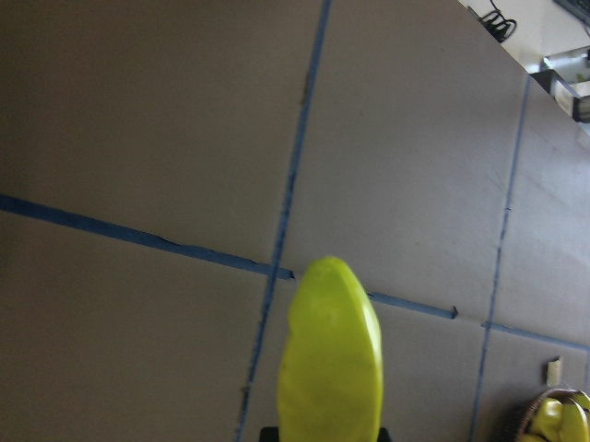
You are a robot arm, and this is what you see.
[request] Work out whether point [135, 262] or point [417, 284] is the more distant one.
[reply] The farther one is point [417, 284].
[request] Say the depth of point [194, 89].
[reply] Approximately 36.2cm.
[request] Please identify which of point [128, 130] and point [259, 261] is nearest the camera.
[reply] Closer: point [128, 130]
